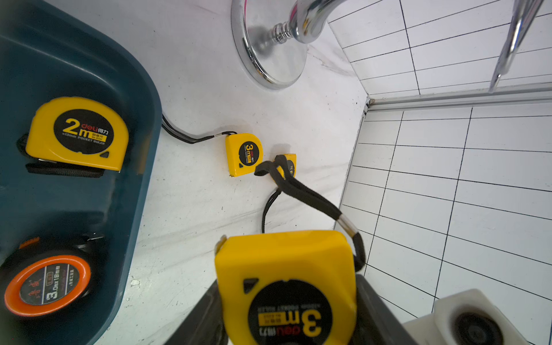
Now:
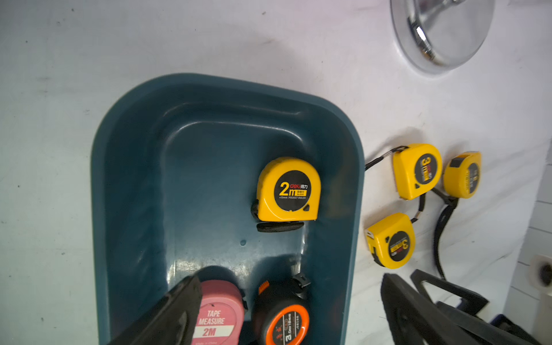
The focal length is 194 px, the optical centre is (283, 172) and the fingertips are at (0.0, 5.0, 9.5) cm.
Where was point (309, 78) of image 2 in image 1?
[136, 38]
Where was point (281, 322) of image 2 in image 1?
[39, 275]
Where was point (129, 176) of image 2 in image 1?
out of view
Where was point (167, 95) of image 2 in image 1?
out of view
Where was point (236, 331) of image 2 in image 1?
out of view
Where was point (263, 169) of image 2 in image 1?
[48, 103]
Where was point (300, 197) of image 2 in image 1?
[97, 142]
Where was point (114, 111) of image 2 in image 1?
out of view
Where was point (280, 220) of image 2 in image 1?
[62, 160]
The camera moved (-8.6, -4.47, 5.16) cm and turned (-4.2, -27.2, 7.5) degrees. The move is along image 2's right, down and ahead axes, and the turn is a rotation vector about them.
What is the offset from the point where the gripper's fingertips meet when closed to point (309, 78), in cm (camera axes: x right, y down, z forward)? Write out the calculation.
Same point in image 1: (136, 38)
Lens distortion: small
With the camera's turn undone = (136, 38) rotated by (4.2, 27.2, -7.5) degrees = (232, 59)
Disparity in x = 232 − 309 = -77 px
Pixels from centre = 232 − 283 = -51 px
Depth = (focal length × move right − pixels from centre × move ahead) / disparity = (194 × (-8.6) − (-51) × 5.16) / (-77) = (-1668.4 − (-263.16)) / (-77) = -1405.24 / (-77) = 18.2 cm
Right of the camera ≈ 2.4 cm
Down from the camera ≈ -8.3 cm
Offset = (right, down, depth) − fingertips = (2.4, -8.3, 18.2) − (0.0, 5.0, 9.5) = (2.4, -13.3, 8.7) cm
Between the fingers? no
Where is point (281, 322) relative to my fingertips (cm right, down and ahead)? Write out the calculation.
Same point in image 1: (39, 275)
Lens distortion: small
With the camera's turn undone = (39, 275) rotated by (4.2, 27.2, -7.5) degrees = (207, 245)
Disparity in y = 245 − 322 = -77 px
Pixels from centre = 245 − 172 = 73 px
Depth = (focal length × move down − pixels from centre × move ahead) / disparity = (194 × (-4.47) − 73 × 5.16) / (-77) = (-867.18 − 376.68) / (-77) = -1243.86 / (-77) = 16.2 cm
Right of the camera ≈ -0.2 cm
Down from the camera ≈ 11.8 cm
Offset = (right, down, depth) − fingertips = (-0.2, 11.8, 16.2) − (0.0, 5.0, 9.5) = (-0.2, 6.8, 6.7) cm
Between the fingers? no
